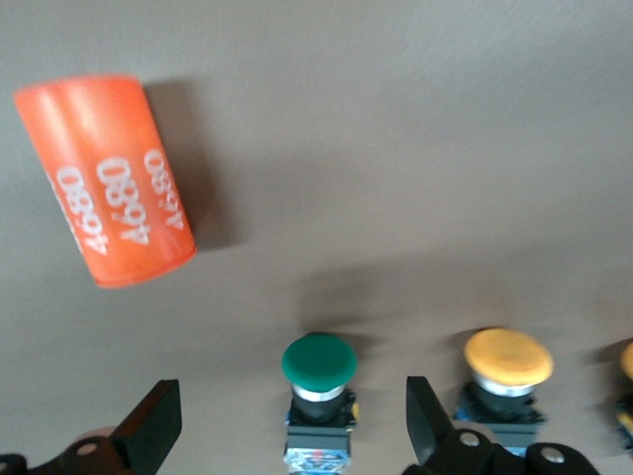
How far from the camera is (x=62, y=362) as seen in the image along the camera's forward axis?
0.748ft

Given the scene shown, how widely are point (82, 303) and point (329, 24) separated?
194 mm

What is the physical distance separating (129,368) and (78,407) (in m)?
0.049

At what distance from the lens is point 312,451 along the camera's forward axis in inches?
8.17

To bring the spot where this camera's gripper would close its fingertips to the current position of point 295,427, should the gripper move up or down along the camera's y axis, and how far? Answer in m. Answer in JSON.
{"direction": "down", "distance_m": 0.037}

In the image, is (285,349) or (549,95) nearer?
(549,95)

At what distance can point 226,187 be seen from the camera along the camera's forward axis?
188 mm

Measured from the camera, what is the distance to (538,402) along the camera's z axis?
0.222 m

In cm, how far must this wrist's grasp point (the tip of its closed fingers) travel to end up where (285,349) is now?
5.5

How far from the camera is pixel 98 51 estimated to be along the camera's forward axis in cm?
17.1

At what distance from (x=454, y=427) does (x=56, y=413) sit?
248mm

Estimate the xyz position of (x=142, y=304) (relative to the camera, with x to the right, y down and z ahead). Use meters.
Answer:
(-0.098, 0.035, 0.212)

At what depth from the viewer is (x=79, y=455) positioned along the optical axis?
0.100m

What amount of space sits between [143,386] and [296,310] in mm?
109

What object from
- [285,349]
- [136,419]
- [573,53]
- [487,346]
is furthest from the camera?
[285,349]

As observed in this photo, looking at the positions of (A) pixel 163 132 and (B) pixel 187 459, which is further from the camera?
(B) pixel 187 459

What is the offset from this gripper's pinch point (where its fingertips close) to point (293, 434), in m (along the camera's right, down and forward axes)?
(-0.004, 0.042, 0.042)

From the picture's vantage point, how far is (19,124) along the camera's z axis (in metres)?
0.184

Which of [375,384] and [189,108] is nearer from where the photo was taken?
[189,108]

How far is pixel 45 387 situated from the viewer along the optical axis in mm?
235

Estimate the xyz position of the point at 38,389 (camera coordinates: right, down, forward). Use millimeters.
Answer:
(-175, 92, 236)

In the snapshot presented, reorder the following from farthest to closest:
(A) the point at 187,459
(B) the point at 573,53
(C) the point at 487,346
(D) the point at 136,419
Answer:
(A) the point at 187,459 → (C) the point at 487,346 → (B) the point at 573,53 → (D) the point at 136,419

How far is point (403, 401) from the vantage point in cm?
22.7

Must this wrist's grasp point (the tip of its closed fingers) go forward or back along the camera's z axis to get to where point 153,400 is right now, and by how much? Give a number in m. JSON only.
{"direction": "back", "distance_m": 0.033}

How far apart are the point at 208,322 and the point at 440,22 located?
0.608ft

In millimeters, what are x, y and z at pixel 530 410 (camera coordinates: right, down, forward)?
(107, 86, 193)

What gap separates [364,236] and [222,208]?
0.238ft
